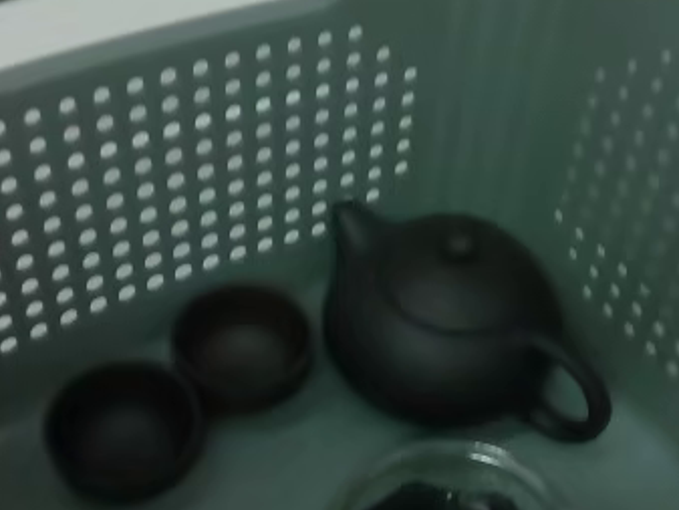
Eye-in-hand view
Pixel (260, 325): more than 1100 mm from the lens or not? (Y/N) Answer: N
How far away from the viewer does pixel (430, 248) sit? Answer: 418 mm
From this vantage point, how far off is pixel (333, 299)? Answer: 429 mm
Please tell me the depth of pixel (83, 117) as seen from the camera. Answer: 354 mm
Pixel (270, 458) — depth? Answer: 415 mm
Which is closest to the camera between pixel (73, 11) and pixel (377, 331)? Answer: pixel (377, 331)
Tell me how far it is between pixel (333, 299) and pixel (270, 458). Answer: 59 mm
How far is pixel (83, 117) to pixel (73, 11)? Answer: 209 mm
